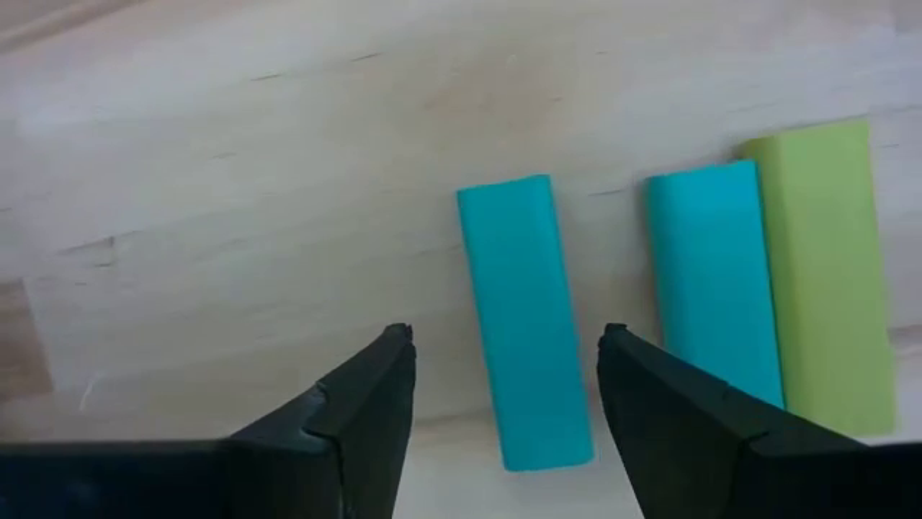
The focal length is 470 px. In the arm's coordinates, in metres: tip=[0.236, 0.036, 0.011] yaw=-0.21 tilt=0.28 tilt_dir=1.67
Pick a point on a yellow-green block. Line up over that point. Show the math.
Yellow-green block: pixel (821, 274)
Going straight down, the gripper lands at: (508, 333)
Error right in the picture ≈ 0.075 m
Error up in the picture ≈ 0.016 m
Picture right, in the arm's axes = (cos(yaw), sin(yaw)) = (cos(-0.21), sin(-0.21)) = (0.978, -0.208)
Picture up, in the arm's axes = (-sin(yaw), cos(yaw)) = (0.208, 0.978)
Move = error right × picture right + error up × picture up = 0.075 × (0.978, -0.208) + 0.016 × (0.208, 0.978) = (0.077, 0.000) m
Target = tip + move = (0.236, 0.036) + (0.077, 0.000) = (0.313, 0.036) m
Distance to move = √(0.077² + 0.000²) = 0.077 m
Already lined up (within 0.02 m)? 0.077 ≥ 0.02, so no
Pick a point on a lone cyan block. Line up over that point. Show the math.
Lone cyan block: pixel (525, 323)
Going straight down, the gripper lands at: (508, 333)
Error right in the picture ≈ 0.004 m
Error up in the picture ≈ 0.003 m
Picture right, in the arm's axes = (cos(yaw), sin(yaw)) = (cos(-0.21), sin(-0.21)) = (0.978, -0.208)
Picture up, in the arm's axes = (-sin(yaw), cos(yaw)) = (0.208, 0.978)
Move = error right × picture right + error up × picture up = 0.004 × (0.978, -0.208) + 0.003 × (0.208, 0.978) = (0.005, 0.002) m
Target = tip + move = (0.236, 0.036) + (0.005, 0.002) = (0.241, 0.038) m
Distance to move = √(0.005² + 0.002²) = 0.005 m
Already lined up (within 0.02 m)? 0.005 < 0.02, so yes
